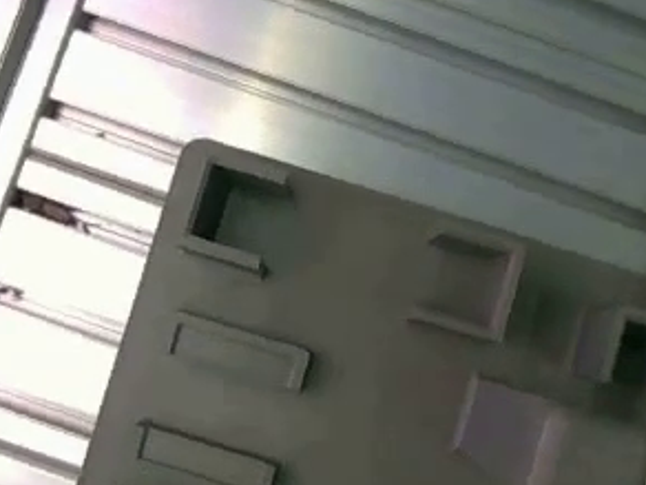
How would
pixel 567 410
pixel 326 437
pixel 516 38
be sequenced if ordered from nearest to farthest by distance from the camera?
pixel 567 410
pixel 326 437
pixel 516 38

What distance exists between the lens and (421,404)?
0.355 metres

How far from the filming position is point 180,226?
0.322m

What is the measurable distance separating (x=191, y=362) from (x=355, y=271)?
2.98 inches

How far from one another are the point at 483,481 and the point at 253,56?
0.201 metres

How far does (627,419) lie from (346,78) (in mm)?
184

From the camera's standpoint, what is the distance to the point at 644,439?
22.1 cm

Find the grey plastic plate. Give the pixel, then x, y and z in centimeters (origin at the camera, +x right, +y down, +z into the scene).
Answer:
(377,373), at (2.2, 5.3, 35.6)

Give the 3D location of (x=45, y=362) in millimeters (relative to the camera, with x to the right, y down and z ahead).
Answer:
(-115, 50, 362)

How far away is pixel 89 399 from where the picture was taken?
0.361 metres

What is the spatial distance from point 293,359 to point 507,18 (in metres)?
0.171

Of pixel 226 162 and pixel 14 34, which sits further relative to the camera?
pixel 14 34

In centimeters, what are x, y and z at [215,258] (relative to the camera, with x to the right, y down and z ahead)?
(-3.9, 0.6, 32.3)

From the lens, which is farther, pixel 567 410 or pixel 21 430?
pixel 21 430

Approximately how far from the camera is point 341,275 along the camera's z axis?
14.13 inches

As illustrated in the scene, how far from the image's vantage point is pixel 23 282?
14.35 inches

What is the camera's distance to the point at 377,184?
0.370m

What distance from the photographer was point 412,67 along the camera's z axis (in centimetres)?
37.5
